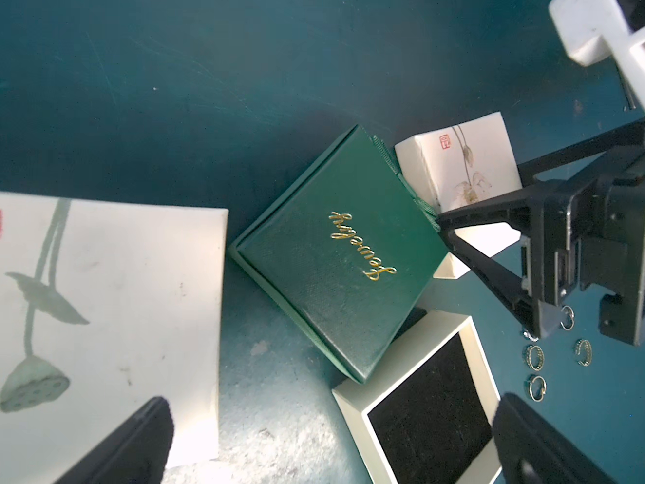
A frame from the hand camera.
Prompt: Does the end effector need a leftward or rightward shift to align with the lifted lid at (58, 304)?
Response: Left.

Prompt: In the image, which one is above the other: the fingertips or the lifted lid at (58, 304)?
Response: The lifted lid at (58, 304).

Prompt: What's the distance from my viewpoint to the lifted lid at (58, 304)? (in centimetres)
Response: 10.2 centimeters.

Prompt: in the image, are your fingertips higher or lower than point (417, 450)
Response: Higher.

